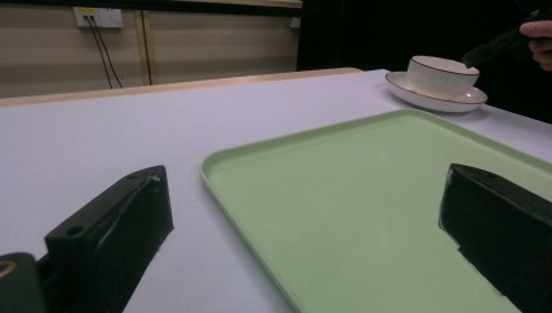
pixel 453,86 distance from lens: 49 centimetres.
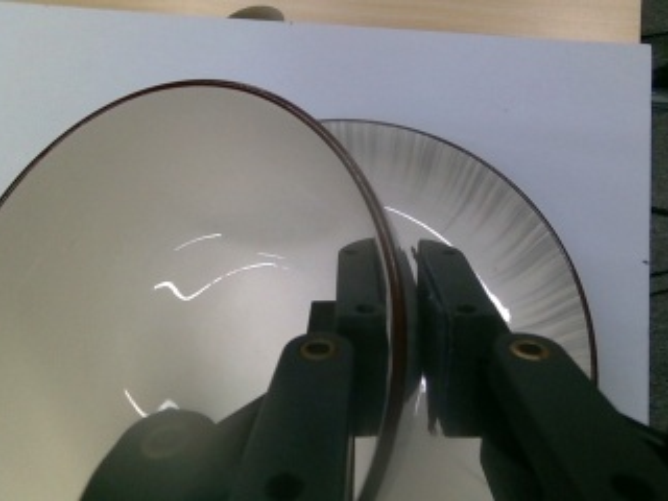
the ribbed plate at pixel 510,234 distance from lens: 17 centimetres.
